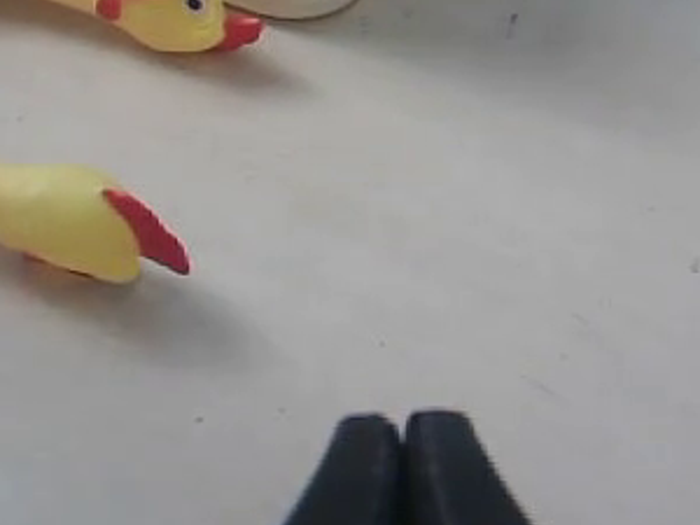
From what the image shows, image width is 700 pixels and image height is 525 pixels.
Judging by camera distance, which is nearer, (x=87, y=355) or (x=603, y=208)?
(x=87, y=355)

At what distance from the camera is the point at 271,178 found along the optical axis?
19.94 inches

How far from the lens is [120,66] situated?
54.3 centimetres

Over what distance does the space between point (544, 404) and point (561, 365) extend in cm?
2.1

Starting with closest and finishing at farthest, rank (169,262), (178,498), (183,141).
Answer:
(178,498) < (169,262) < (183,141)

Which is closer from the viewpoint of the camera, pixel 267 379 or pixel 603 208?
pixel 267 379

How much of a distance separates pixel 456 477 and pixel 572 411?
0.35 meters

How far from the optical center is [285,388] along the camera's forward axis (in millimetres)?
435

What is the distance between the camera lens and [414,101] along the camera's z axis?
0.56 m

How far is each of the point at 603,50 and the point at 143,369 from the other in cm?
31.0

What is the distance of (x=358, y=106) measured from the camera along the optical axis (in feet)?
1.79

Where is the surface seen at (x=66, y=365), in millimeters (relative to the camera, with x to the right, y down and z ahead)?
(-103, 37, 431)

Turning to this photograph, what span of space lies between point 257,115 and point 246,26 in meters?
0.04

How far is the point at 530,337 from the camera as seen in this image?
0.46m

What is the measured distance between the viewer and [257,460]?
413 mm

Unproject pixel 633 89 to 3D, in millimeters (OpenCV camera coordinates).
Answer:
(146, -89, 582)

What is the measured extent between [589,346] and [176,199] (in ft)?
0.60

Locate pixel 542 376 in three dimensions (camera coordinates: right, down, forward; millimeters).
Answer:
(76, 45, 452)

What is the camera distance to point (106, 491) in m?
0.40

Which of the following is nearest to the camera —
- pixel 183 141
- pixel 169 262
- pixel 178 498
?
pixel 178 498

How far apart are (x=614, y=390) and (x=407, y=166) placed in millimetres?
141

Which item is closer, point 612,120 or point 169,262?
point 169,262

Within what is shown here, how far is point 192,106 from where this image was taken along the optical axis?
1.744 feet
